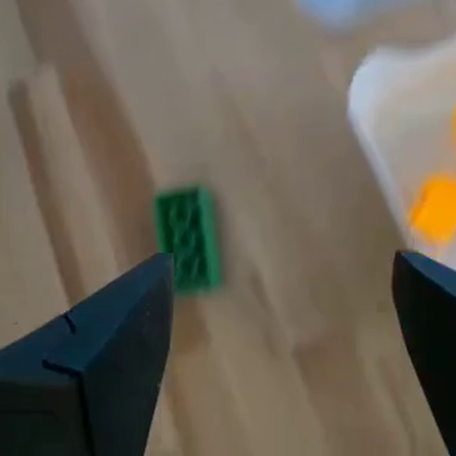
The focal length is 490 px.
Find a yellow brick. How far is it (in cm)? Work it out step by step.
Location: (444, 201)
Opposite edges: (425, 238), (455, 178)
Size in the image = √((455 − 425)² + (238 − 178)²) = 67 px
Actual size ≈ 3.6 cm
Depth = focal length × actual size ÷ size in the image = 490 × 3.6 ÷ 67 = 26.3 cm
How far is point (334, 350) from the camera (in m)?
0.284
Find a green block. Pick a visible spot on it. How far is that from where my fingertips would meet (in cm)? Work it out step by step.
Where the fingertips would meet: pixel (290, 270), depth ≈ 10.9 cm
Green block: pixel (184, 219), depth ≈ 29.9 cm
Ahead = object depth − fingertip depth = 29.9 − 10.9 = 19.0 cm
Right of the fingertips ≈ -4.6 cm
Down from the fingertips ≈ 0.1 cm
Total distance = √(ahead² + right² + down²) = √(19.0² + (-4.6)² + 0.1²) = 19.5 cm
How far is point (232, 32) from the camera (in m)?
0.329
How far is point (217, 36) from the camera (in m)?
0.332
